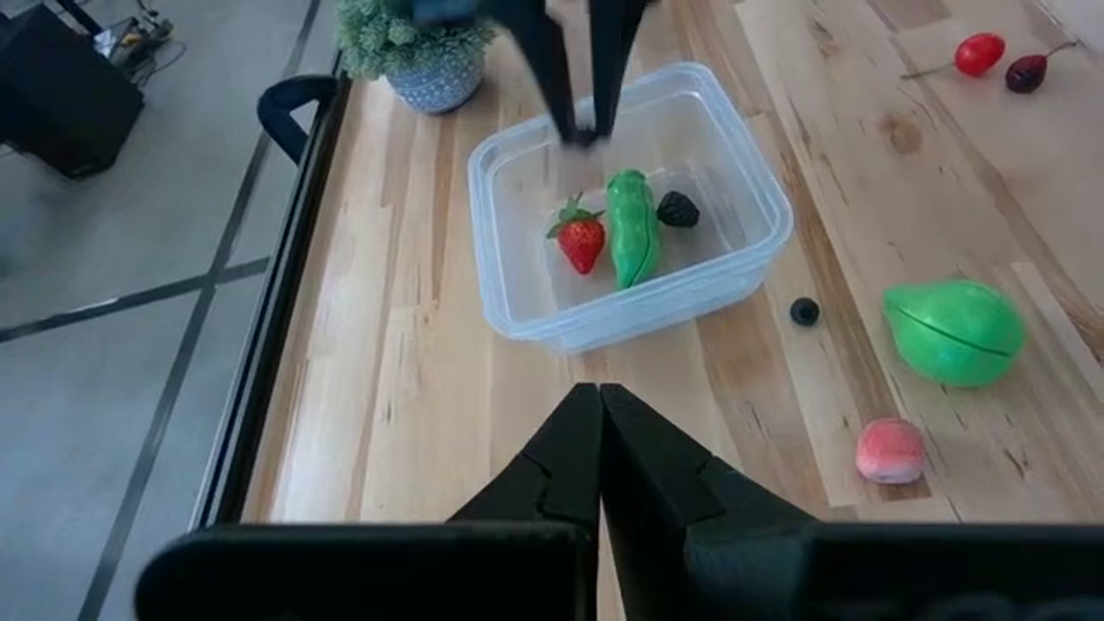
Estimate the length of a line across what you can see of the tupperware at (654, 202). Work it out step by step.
Physical size ≈ 16.6 cm
Edges: (478, 271), (763, 160)
Size in the image = √((763 − 478)² + (271 − 160)²) = 306 px
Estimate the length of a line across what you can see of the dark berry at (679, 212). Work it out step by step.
Physical size ≈ 2.7 cm
Edges: (660, 202), (697, 221)
Size in the image = √((697 − 660)² + (221 − 202)²) = 42 px
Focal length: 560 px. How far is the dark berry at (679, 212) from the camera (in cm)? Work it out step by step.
Depth = focal length × physical size ÷ size in the image = 560 × 2.7 ÷ 42 = 36.0 cm
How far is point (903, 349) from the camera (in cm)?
26.3
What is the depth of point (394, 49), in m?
0.454
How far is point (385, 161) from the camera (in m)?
0.526
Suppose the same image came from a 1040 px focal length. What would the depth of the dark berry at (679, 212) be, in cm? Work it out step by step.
Depth = focal length × physical size ÷ size in the image = 1040 × 2.7 ÷ 42 = 66.9 cm
